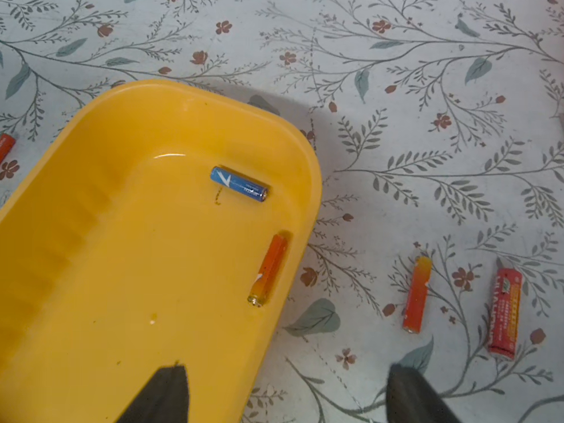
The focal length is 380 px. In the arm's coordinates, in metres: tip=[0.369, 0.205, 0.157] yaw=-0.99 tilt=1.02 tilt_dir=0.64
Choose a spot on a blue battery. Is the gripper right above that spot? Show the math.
Blue battery: pixel (227, 177)
Spot straight below the gripper: (310, 414)
Gap right in the image ≈ -0.056 m
Gap up in the image ≈ 0.136 m
Image right, in the arm's axes = (cos(yaw), sin(yaw)) = (cos(-0.99), sin(-0.99)) = (0.549, -0.836)
Image up, in the arm's axes = (-sin(yaw), cos(yaw)) = (0.836, 0.549)
Move = gap right · image right + gap up · image up = -0.056 · (0.549, -0.836) + 0.136 · (0.836, 0.549) = (0.083, 0.121) m
Target = tip + move = (0.369, 0.205) + (0.083, 0.121) = (0.452, 0.326) m
Length of the move = √(0.083² + 0.121²) = 0.147 m
Lined up (within 0.02 m)? 0.147 ≥ 0.02, so no
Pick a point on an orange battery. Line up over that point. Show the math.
Orange battery: pixel (422, 273)
Spot straight below the gripper: (310, 414)
Gap right in the image ≈ 0.072 m
Gap up in the image ≈ 0.071 m
Image right, in the arm's axes = (cos(yaw), sin(yaw)) = (cos(-0.99), sin(-0.99)) = (0.549, -0.836)
Image up, in the arm's axes = (-sin(yaw), cos(yaw)) = (0.836, 0.549)
Move = gap right · image right + gap up · image up = 0.072 · (0.549, -0.836) + 0.071 · (0.836, 0.549) = (0.099, -0.021) m
Target = tip + move = (0.369, 0.205) + (0.099, -0.021) = (0.468, 0.184) m
Length of the move = √(0.099² + (-0.021)²) = 0.101 m
Lined up already (within 0.02 m)? 0.101 ≥ 0.02, so no
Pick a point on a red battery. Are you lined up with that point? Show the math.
Red battery: pixel (509, 278)
Spot straight below the gripper: (310, 414)
Gap right in the image ≈ 0.121 m
Gap up in the image ≈ 0.066 m
Image right, in the arm's axes = (cos(yaw), sin(yaw)) = (cos(-0.99), sin(-0.99)) = (0.549, -0.836)
Image up, in the arm's axes = (-sin(yaw), cos(yaw)) = (0.836, 0.549)
Move = gap right · image right + gap up · image up = 0.121 · (0.549, -0.836) + 0.066 · (0.836, 0.549) = (0.122, -0.065) m
Target = tip + move = (0.369, 0.205) + (0.122, -0.065) = (0.491, 0.140) m
Length of the move = √(0.122² + (-0.065)²) = 0.138 m
Lined up (within 0.02 m)? 0.138 ≥ 0.02, so no
